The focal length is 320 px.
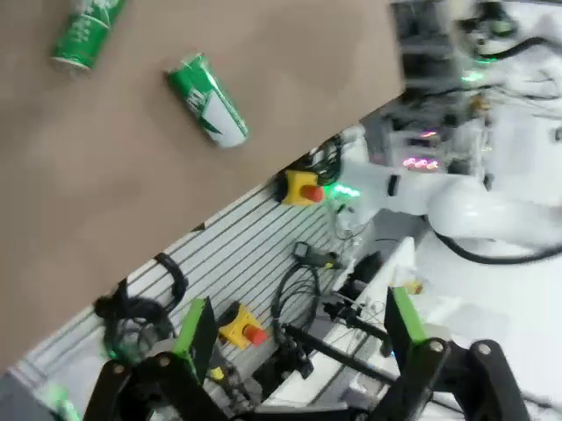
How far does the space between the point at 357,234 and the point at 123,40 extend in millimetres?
886

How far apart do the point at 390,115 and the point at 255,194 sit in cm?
231.8

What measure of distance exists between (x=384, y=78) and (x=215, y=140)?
1.739 feet

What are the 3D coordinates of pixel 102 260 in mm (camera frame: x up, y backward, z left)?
(-56, -352, 226)

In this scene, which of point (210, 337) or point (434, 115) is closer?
point (210, 337)

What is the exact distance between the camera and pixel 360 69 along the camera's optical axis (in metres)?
0.655

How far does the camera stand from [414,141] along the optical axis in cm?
268.8

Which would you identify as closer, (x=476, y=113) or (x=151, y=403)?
(x=151, y=403)

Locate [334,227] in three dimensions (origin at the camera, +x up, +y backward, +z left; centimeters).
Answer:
(-3.5, -92.9, -15.2)

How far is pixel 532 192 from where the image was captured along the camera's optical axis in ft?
7.491

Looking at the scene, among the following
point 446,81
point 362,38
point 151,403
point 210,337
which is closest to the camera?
point 151,403

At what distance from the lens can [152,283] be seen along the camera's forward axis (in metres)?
0.561

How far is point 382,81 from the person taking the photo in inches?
28.90

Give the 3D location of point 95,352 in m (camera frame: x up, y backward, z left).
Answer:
(-0.254, -0.482, 0.349)

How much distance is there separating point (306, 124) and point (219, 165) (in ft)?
0.647

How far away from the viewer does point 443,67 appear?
2.289 m

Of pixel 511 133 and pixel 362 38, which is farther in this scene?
pixel 511 133

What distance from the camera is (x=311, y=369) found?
32.82 inches

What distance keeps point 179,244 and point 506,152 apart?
283.6cm

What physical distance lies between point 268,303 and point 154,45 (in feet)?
2.160

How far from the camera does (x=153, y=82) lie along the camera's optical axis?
0.347 m

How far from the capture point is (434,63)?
7.690 ft

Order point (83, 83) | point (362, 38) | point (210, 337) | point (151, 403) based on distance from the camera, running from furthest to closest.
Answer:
point (362, 38)
point (83, 83)
point (210, 337)
point (151, 403)
